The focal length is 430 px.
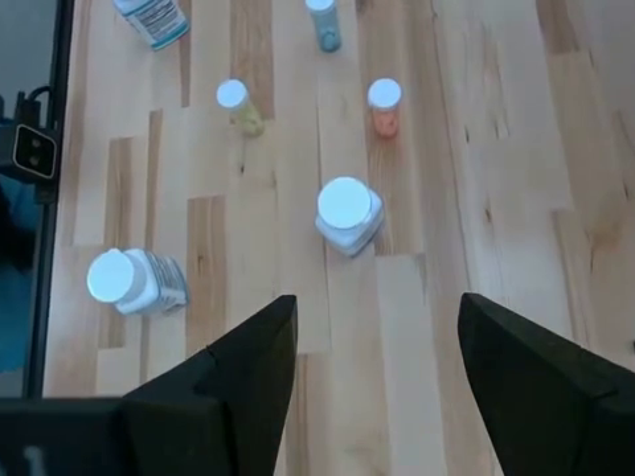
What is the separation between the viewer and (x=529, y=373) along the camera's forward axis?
0.234ft

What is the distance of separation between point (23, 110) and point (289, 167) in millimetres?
270

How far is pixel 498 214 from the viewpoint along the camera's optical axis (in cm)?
36.7

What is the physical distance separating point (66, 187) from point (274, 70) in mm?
246

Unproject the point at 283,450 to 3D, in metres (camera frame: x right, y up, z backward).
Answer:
(-0.028, -0.177, -0.358)

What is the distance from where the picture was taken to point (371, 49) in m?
0.43

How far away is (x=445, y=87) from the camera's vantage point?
403mm

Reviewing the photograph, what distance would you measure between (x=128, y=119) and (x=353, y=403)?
1.193 ft

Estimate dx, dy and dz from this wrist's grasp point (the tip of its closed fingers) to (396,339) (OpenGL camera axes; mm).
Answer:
(50, -67, -252)

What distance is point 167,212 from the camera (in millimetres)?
428

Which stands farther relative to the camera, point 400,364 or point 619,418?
point 400,364

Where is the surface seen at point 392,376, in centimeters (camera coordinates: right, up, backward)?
(6.3, -11.5, -35.4)

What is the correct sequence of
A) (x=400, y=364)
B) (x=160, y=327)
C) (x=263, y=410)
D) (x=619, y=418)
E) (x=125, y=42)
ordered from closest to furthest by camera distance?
(x=619, y=418) → (x=263, y=410) → (x=400, y=364) → (x=160, y=327) → (x=125, y=42)

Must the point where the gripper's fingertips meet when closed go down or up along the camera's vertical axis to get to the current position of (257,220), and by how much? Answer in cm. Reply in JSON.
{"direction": "up", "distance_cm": 3.6}

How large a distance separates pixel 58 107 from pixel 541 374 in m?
0.54

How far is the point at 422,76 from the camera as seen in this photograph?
16.14 inches

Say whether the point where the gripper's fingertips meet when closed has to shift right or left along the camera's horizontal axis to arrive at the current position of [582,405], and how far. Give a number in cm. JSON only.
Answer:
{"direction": "right", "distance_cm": 2.1}

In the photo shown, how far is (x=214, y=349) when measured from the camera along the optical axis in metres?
0.07

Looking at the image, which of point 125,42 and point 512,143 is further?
point 125,42

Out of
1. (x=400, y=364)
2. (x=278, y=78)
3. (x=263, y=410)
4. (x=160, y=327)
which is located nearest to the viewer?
(x=263, y=410)

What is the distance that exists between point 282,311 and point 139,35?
49.6 centimetres

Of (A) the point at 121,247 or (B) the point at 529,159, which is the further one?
(A) the point at 121,247

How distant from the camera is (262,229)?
1.331ft

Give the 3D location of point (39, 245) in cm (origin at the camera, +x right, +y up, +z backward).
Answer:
(-28.0, -0.7, -44.5)

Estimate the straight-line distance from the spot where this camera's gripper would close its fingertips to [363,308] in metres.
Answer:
0.27

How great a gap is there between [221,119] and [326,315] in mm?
224

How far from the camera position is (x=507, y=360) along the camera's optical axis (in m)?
0.08
